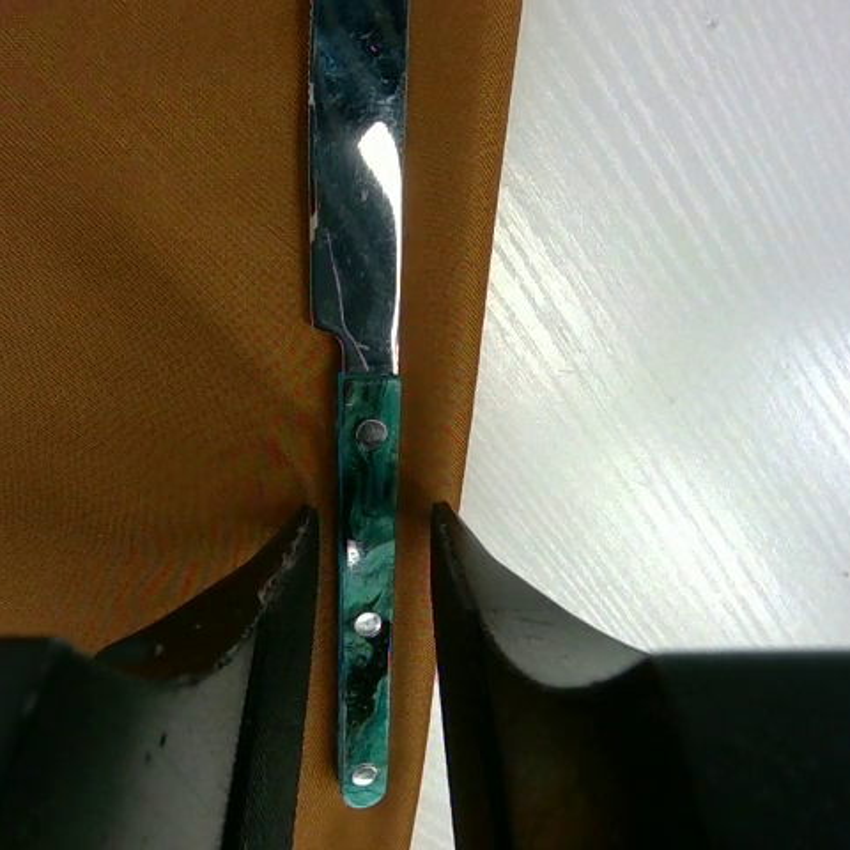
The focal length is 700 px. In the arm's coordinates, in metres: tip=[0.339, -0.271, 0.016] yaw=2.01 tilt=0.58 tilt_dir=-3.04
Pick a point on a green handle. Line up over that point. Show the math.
Green handle: pixel (369, 514)
Spot straight below the gripper: (368, 515)
Offset right in the picture ~ -0.001 m
Offset up in the picture ~ 0.000 m
Picture right, in the arm's axes = (cos(yaw), sin(yaw)) = (cos(2.01), sin(2.01)) = (-0.425, 0.905)
Picture up, in the arm's axes = (-sin(yaw), cos(yaw)) = (-0.905, -0.425)
Move = offset right * picture right + offset up * picture up = -0.001 * (-0.425, 0.905) + 0.000 * (-0.905, -0.425) = (0.000, -0.001) m
New position = tip + move = (0.339, -0.271) + (0.000, -0.001) = (0.339, -0.272) m
Distance to move = sqrt(0.000**2 + (-0.001)**2) = 0.001 m
Lined up before moving (within 0.02 m)? 0.001 < 0.02, so yes
